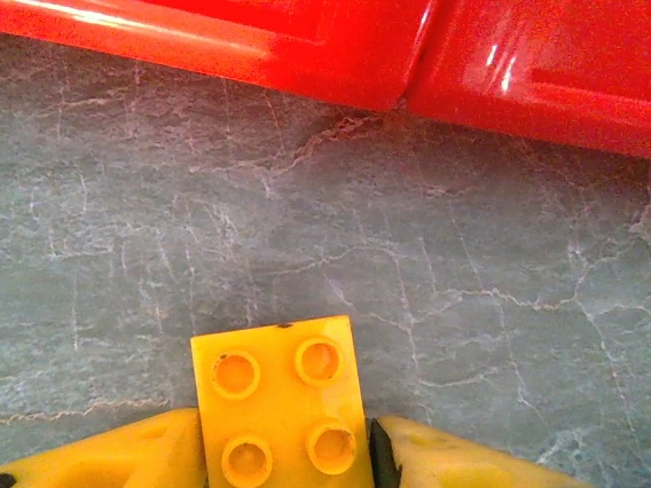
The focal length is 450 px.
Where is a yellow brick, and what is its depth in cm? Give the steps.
Location: (282, 425)
Edges: (206, 451), (367, 431)
Apparent size = sqrt((367 - 206)**2 + (451 - 431)**2) = 162 px
Actual size ~ 3.1 cm
Distance = focal length * actual size / apparent size = 450 * 3.1 / 162 = 8.6 cm
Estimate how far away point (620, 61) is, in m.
0.07
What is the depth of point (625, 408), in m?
0.10
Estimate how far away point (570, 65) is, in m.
0.07
